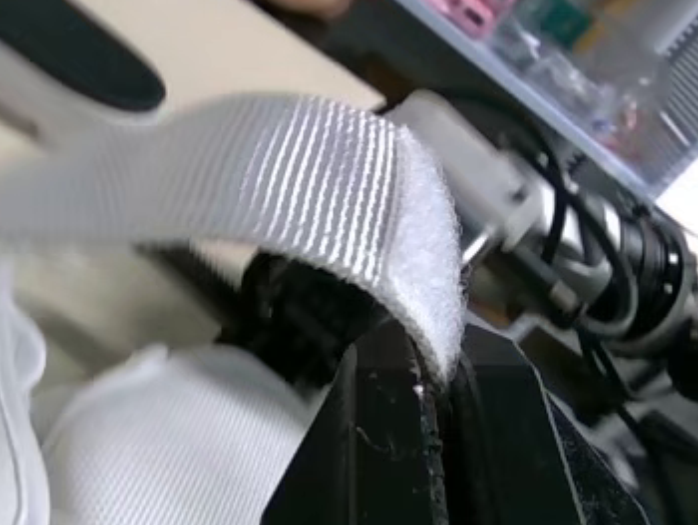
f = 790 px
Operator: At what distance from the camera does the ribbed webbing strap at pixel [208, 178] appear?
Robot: Somewhere near 8.2 cm.
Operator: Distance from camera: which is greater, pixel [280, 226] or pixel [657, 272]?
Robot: Pixel [657, 272] is farther.
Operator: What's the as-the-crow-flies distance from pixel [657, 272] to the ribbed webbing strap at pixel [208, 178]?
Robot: Just about 30.7 cm.
